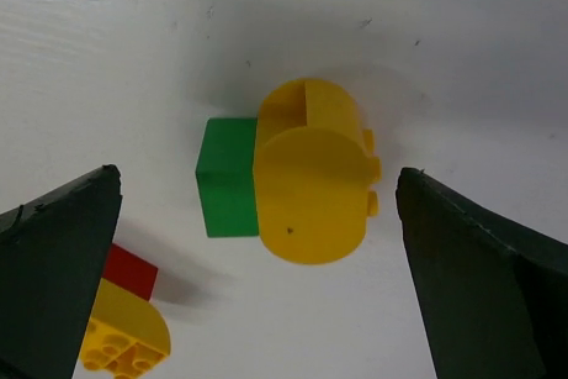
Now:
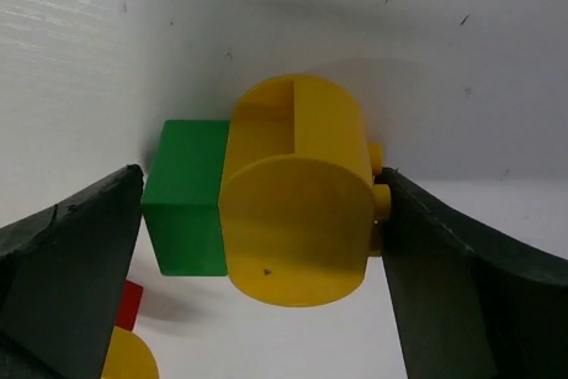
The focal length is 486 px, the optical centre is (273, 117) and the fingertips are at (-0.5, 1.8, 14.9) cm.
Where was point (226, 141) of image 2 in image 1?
[255, 132]
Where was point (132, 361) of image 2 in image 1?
[149, 322]
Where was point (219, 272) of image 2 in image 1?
[252, 232]
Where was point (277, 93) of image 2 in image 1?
[293, 94]
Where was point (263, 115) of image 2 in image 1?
[282, 112]
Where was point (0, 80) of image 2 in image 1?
[72, 77]
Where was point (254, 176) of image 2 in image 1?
[280, 143]
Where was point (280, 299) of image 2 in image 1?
[299, 257]
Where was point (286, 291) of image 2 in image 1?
[304, 249]
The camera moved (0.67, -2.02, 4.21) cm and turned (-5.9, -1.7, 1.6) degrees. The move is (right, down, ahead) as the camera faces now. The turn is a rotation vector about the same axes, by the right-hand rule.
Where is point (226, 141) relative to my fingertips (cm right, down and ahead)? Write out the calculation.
Match in image 1: (255, 132)
Lens distortion: small
With the camera's turn undone = (255, 132) rotated by (5.9, 1.7, -1.6) degrees = (269, 82)
Shift in y = 82 - 141 = -59 px
Pixels from centre = 82 - 117 = -35 px
Depth = (focal length * move down - pixels from centre * move ahead) / shift = (486 * (-2.02) - (-35) * 4.21) / (-59) = (-981.72 - (-147.35)) / (-59) = -834.37 / (-59) = 14.1 cm
Right of the camera = (x - centre x) * depth / focal length = (226 - 273) * 14.1 / 486 = -1.4 cm
Down from the camera = (y - centre y) * depth / focal length = (141 - 117) * 14.1 / 486 = 0.7 cm
From the fingertips = (right, down, depth) - fingertips = (-1.4, 0.7, 14.1) - (-0.5, 1.8, 14.9) = (-0.9, -1.1, -0.8) cm
Would the fingertips close on that exact spot? maybe
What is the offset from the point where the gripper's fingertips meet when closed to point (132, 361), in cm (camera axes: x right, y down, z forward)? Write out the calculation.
Match in image 1: (149, 322)
Lens distortion: small
With the camera's turn undone = (149, 322) rotated by (5.9, 1.7, -1.6) degrees = (173, 267)
Shift in y = 267 - 361 = -94 px
Pixels from centre = 267 - 117 = 150 px
Depth = (focal length * move down - pixels from centre * move ahead) / shift = (486 * (-2.02) - 150 * 4.21) / (-94) = (-981.72 - 631.5) / (-94) = -1613.22 / (-94) = 17.2 cm
Right of the camera = (x - centre x) * depth / focal length = (132 - 273) * 17.2 / 486 = -5.0 cm
Down from the camera = (y - centre y) * depth / focal length = (361 - 117) * 17.2 / 486 = 8.6 cm
From the fingertips = (right, down, depth) - fingertips = (-5.0, 8.6, 17.2) - (-0.5, 1.8, 14.9) = (-4.5, 6.8, 2.3) cm
Would the fingertips close on that exact spot? no
